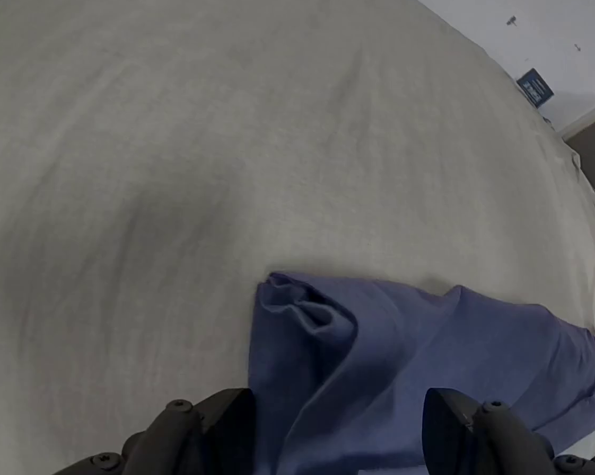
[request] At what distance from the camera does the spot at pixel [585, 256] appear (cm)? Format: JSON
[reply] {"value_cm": 42.0}
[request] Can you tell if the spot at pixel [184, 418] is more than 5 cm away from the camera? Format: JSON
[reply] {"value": true}
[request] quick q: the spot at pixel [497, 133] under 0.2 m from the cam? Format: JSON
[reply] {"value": false}
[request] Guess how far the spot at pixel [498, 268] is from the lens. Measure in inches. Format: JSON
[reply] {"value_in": 8.6}
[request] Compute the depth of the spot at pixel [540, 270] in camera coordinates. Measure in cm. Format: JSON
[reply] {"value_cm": 27.0}
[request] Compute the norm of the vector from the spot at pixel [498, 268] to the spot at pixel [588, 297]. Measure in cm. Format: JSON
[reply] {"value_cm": 37.7}
